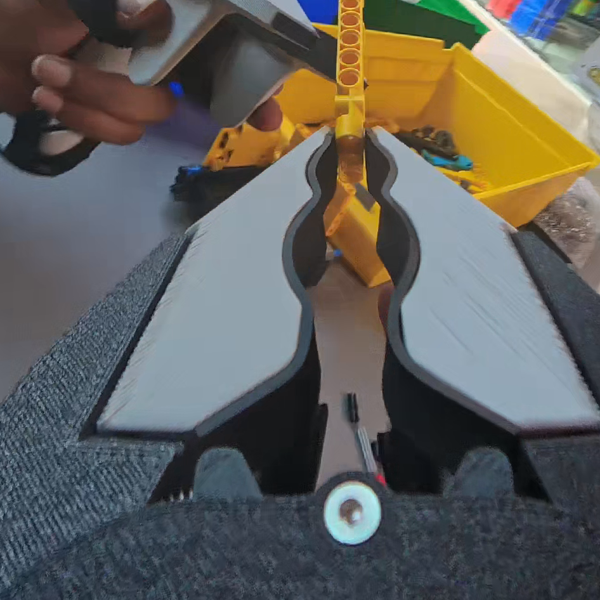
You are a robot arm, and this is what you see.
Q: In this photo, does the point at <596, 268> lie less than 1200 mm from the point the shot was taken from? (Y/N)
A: Y
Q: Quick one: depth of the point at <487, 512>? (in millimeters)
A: It's 56 mm away.
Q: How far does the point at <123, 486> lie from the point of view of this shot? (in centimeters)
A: Maybe 6.6 cm.
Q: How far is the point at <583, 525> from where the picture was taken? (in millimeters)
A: It's about 54 mm away.
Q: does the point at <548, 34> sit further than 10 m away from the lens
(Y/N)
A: N
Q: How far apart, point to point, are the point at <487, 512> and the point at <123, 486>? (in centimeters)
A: I'd say 4.0 cm.
